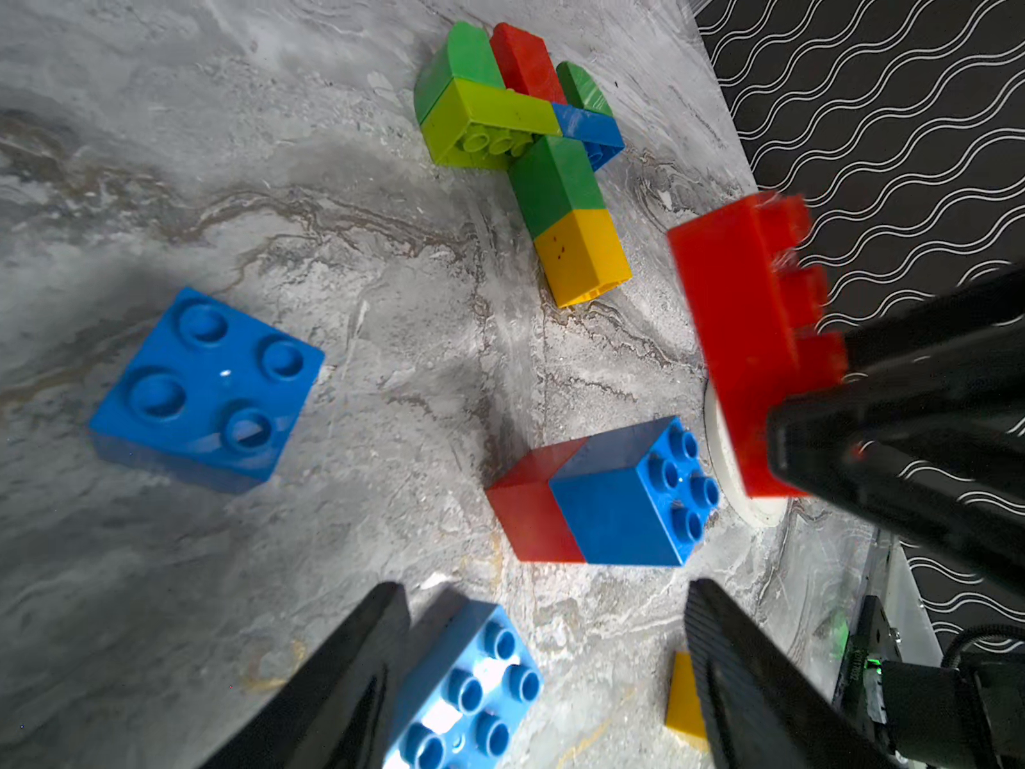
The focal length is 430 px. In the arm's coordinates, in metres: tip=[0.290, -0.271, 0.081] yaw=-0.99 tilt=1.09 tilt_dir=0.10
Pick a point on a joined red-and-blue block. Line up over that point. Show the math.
Joined red-and-blue block: pixel (604, 499)
Where the gripper would land: (407, 598)
Offset right in the image: about 0.034 m
Offset up in the image: about 0.027 m
Image right, in the arm's axes = (cos(yaw), sin(yaw)) = (cos(-0.99), sin(-0.99)) = (0.549, -0.836)
Image up, in the arm's axes = (-sin(yaw), cos(yaw)) = (0.836, 0.549)
Move = offset right * image right + offset up * image up = 0.034 * (0.549, -0.836) + 0.027 * (0.836, 0.549) = (0.041, -0.014) m
New position = tip + move = (0.290, -0.271) + (0.041, -0.014) = (0.331, -0.285) m
Length of the move = sqrt(0.041^2 + (-0.014)^2) = 0.043 m
Lined up to begin with (within 0.02 m)? 0.043 >= 0.02, so no
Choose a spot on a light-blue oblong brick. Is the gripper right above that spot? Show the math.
Light-blue oblong brick: pixel (464, 685)
Where the gripper would land: (407, 598)
Offset right in the image: about 0.011 m
Offset up in the image: about -0.022 m
Image right, in the arm's axes = (cos(yaw), sin(yaw)) = (cos(-0.99), sin(-0.99)) = (0.549, -0.836)
Image up, in the arm's axes = (-sin(yaw), cos(yaw)) = (0.836, 0.549)
Move = offset right * image right + offset up * image up = 0.011 * (0.549, -0.836) + (-0.022) * (0.836, 0.549) = (-0.012, -0.021) m
New position = tip + move = (0.290, -0.271) + (-0.012, -0.021) = (0.278, -0.292) m
Length of the move = sqrt((-0.012)^2 + (-0.021)^2) = 0.024 m
Lined up (within 0.02 m)? 0.024 >= 0.02, so no
